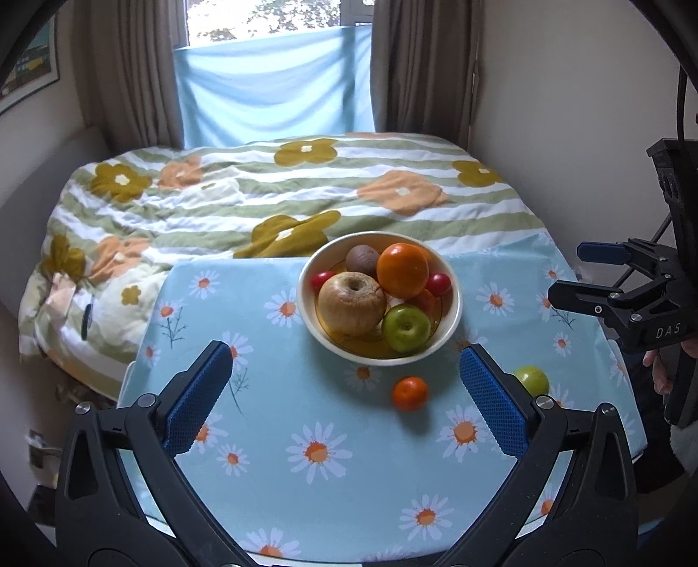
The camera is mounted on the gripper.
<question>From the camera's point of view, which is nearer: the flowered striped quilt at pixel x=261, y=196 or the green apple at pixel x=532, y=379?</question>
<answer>The green apple</answer>
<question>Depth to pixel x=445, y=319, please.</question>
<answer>Around 30.2 centimeters</answer>
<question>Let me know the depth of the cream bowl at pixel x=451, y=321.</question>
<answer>Around 28.8 centimeters</answer>
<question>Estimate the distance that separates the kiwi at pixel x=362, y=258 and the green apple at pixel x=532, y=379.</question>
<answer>Around 24.7 centimeters</answer>
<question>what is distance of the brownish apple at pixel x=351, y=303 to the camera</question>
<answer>Around 25.8 centimeters</answer>
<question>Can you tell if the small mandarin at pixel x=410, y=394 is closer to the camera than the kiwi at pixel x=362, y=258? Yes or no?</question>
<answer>Yes</answer>
